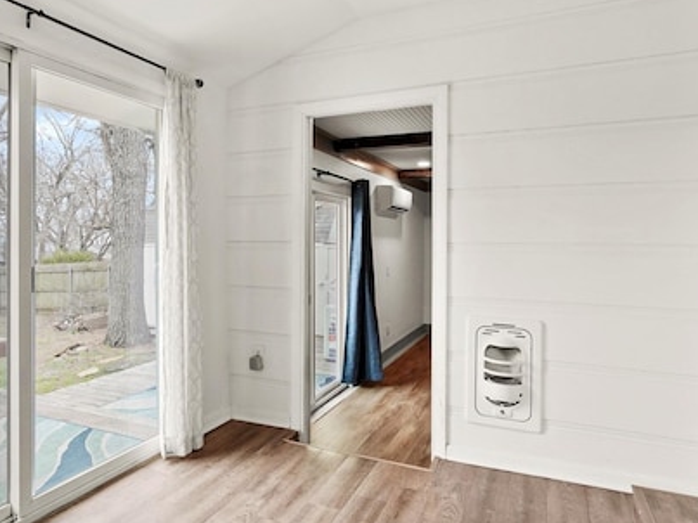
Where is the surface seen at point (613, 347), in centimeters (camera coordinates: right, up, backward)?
(127, -41, -286)

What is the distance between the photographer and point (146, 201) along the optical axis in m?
2.90

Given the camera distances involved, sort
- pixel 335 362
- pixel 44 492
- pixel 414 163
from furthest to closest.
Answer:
pixel 414 163 → pixel 335 362 → pixel 44 492

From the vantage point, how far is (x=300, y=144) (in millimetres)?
3412

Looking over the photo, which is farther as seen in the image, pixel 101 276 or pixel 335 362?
pixel 335 362

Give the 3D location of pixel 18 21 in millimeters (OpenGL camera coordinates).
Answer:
(-1403, 1020, -2061)

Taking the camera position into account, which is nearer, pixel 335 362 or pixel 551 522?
pixel 551 522

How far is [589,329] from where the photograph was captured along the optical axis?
2.89m

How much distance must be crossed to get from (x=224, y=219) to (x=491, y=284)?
1736 millimetres

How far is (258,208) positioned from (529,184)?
163 cm

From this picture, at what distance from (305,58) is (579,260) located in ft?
6.48

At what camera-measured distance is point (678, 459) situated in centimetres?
279

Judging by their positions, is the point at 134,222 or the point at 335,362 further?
the point at 335,362

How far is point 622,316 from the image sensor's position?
284 cm

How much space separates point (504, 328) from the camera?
119 inches

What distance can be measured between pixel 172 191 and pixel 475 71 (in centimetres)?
180

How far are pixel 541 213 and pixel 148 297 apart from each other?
2.16m

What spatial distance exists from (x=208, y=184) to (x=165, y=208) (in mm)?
559

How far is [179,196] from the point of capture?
115 inches

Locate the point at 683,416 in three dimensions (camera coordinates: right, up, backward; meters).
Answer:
(1.52, -0.71, -2.78)

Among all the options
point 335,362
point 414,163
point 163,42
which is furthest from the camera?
point 414,163

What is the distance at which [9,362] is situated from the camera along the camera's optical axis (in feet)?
7.06

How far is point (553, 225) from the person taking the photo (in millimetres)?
2920
